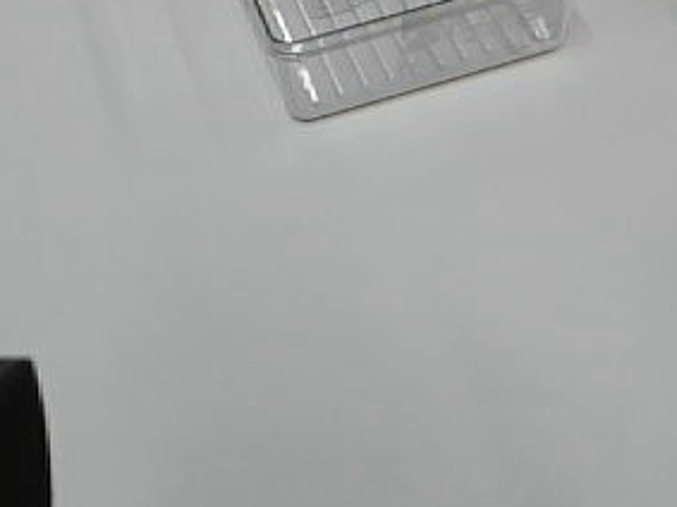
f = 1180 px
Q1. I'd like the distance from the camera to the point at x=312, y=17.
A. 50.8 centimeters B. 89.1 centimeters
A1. A.

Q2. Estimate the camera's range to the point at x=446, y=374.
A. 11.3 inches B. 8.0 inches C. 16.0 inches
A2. C.

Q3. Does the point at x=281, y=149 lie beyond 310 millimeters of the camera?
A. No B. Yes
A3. B.

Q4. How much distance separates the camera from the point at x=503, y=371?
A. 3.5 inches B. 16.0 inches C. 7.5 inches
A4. B.

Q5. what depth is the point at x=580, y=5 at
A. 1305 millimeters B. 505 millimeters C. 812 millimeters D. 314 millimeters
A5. B.

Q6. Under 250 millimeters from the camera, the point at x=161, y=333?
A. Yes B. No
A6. B.

